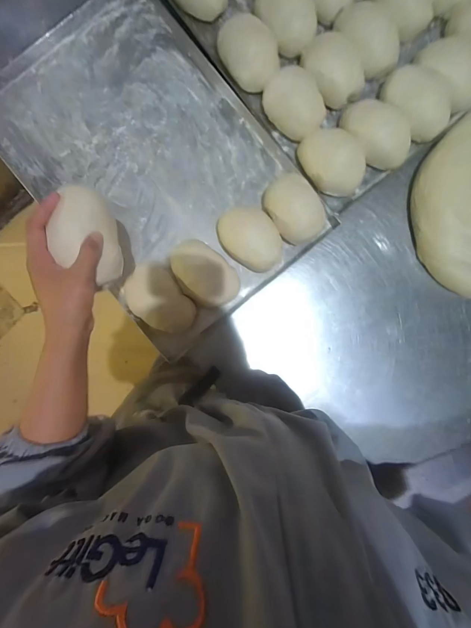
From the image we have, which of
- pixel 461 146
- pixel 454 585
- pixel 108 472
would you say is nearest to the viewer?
pixel 454 585

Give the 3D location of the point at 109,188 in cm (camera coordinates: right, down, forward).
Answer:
(-23.5, -23.4, 54.2)

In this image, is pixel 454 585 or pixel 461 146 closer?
pixel 454 585

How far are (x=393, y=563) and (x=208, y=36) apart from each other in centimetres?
80.2

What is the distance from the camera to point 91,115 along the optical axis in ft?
1.80

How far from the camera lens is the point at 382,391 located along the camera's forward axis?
1.802ft

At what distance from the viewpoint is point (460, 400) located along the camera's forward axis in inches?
21.82

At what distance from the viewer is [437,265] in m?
0.54

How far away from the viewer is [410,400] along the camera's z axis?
1.799 ft

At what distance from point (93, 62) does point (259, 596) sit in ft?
2.59

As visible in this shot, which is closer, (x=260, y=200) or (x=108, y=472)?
(x=108, y=472)

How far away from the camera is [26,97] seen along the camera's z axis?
54.9cm

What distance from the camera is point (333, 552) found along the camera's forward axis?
0.572 feet

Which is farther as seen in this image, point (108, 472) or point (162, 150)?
point (162, 150)

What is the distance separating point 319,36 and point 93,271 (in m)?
0.59

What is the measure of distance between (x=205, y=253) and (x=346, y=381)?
35.2 centimetres

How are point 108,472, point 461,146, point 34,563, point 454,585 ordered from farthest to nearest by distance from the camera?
point 461,146 → point 108,472 → point 454,585 → point 34,563

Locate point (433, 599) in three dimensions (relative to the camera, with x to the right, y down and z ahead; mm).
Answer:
(135, 195, 198)

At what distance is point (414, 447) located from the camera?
0.54 metres

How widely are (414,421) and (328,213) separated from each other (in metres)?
0.42

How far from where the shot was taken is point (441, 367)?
551 millimetres

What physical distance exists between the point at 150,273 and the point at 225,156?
0.27m

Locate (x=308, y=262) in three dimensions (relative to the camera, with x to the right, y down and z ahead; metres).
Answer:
(0.136, -0.097, 0.543)
